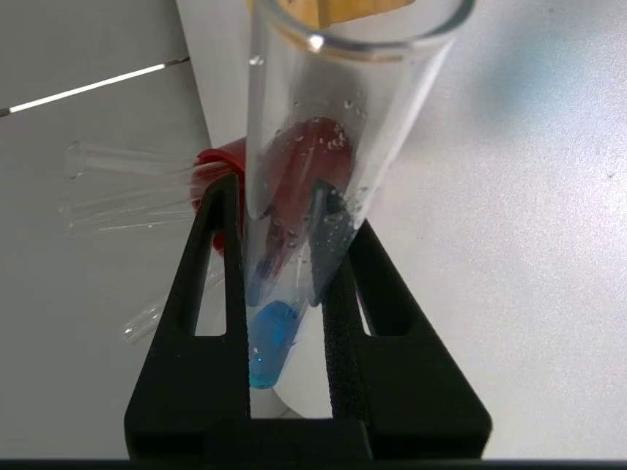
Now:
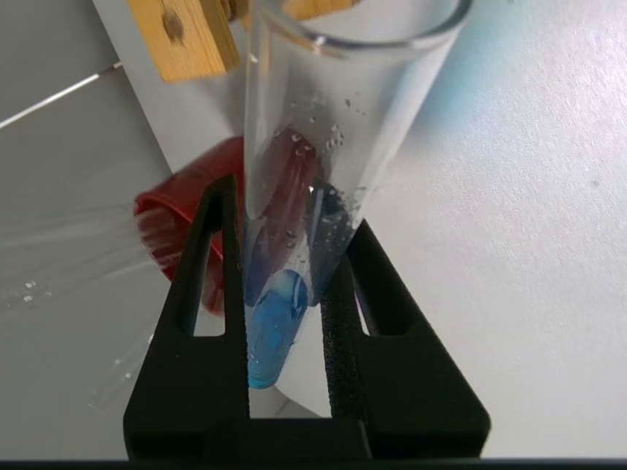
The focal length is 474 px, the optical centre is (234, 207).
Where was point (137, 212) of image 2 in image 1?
[197, 164]
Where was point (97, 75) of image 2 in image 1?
[163, 65]
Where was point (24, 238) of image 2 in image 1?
[78, 195]
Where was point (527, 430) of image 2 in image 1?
[525, 433]
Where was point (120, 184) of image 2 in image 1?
[168, 163]
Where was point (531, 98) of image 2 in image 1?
[560, 97]
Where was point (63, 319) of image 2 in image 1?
[97, 278]
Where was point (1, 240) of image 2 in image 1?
[59, 192]
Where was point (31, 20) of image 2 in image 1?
[119, 4]
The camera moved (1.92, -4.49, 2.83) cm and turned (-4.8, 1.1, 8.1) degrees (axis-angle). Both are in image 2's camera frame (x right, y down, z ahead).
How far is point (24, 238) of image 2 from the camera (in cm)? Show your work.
Same point in image 1: (78, 195)
Lens distortion: small
Without the rotation = (78, 195) rotated by (4.8, -1.1, -8.1) degrees = (64, 178)
Disparity in y = 178 - 238 = -60 px
Pixels from centre = 178 - 207 = -29 px
Depth = (focal length · move down - pixels from centre · move ahead) / disparity = (474 · (-4.49) - (-29) · 2.83) / (-60) = (-2128.26 - (-82.07)) / (-60) = -2046.19 / (-60) = 34.1 cm
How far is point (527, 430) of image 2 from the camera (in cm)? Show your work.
Same point in image 1: (525, 433)
Lens distortion: small
Without the rotation = (525, 433) rotated by (4.8, -1.1, -8.1) degrees = (529, 344)
Disparity in y = 344 - 430 = -86 px
Pixels from centre = 344 - 207 = 137 px
Depth = (focal length · move down - pixels from centre · move ahead) / disparity = (474 · (-4.49) - 137 · 2.83) / (-86) = (-2128.26 - 387.71) / (-86) = -2515.97 / (-86) = 29.3 cm
